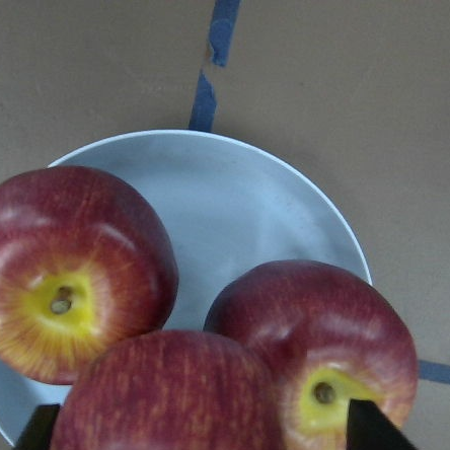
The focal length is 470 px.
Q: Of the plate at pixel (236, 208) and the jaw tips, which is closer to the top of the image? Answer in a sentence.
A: The plate at pixel (236, 208) is closer to the top edge than the jaw tips.
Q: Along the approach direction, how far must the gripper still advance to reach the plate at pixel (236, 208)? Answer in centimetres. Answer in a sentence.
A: The gripper's remaining advance to be level with the plate at pixel (236, 208) is 5.5 centimetres.
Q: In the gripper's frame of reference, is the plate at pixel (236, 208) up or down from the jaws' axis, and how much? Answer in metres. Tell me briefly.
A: It's 0.069 metres up in the gripper's frame.
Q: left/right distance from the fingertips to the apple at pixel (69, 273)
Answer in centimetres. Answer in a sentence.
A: Compared with the fingertips, the apple at pixel (69, 273) sits off to the side by 4.3 centimetres left.
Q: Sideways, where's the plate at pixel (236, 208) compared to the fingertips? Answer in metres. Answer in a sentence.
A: The left/right gap between the gripper fingers and the plate at pixel (236, 208) measures 0.018 metres right.
